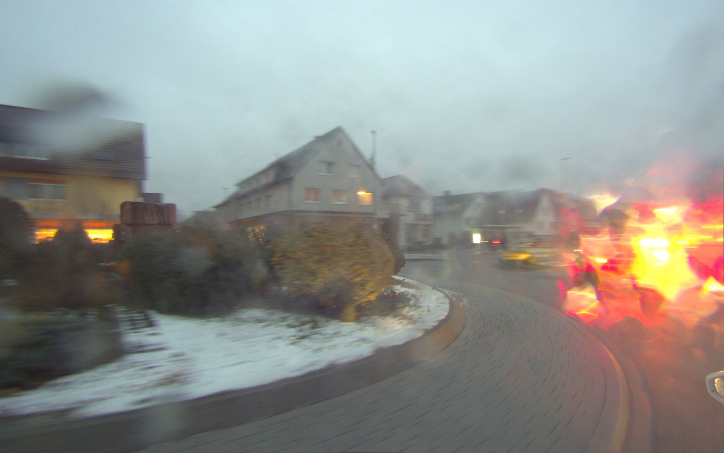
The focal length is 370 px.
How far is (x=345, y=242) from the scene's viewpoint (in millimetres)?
5817

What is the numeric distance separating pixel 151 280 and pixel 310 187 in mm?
32369

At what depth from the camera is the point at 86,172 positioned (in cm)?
2819

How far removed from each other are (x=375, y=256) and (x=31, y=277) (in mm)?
4589

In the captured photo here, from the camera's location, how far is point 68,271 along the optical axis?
536 cm

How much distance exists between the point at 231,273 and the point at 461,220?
49434 mm

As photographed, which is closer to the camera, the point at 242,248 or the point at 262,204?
the point at 242,248

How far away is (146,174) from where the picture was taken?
29883 mm

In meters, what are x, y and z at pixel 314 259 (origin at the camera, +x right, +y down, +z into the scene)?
(-0.78, 0.45, 5.72)

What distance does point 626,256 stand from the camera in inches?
364

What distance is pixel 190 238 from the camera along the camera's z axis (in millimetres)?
6165

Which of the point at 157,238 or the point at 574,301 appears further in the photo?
the point at 574,301

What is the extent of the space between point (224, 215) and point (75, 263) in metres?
49.3

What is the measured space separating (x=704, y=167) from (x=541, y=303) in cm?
3001

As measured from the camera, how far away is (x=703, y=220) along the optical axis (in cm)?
2824

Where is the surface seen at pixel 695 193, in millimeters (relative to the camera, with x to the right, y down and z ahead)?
(25339, -2622, 28414)

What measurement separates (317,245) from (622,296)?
800 centimetres

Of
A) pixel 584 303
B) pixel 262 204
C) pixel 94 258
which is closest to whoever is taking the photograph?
pixel 94 258

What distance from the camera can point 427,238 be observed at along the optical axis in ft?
153

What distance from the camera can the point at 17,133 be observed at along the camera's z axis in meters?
26.7

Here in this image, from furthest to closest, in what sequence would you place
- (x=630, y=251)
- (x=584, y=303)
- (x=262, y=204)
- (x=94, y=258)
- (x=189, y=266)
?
1. (x=262, y=204)
2. (x=630, y=251)
3. (x=584, y=303)
4. (x=94, y=258)
5. (x=189, y=266)

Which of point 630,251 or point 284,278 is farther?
point 630,251

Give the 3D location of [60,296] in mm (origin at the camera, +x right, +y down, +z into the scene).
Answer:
(-4111, 875, 5008)
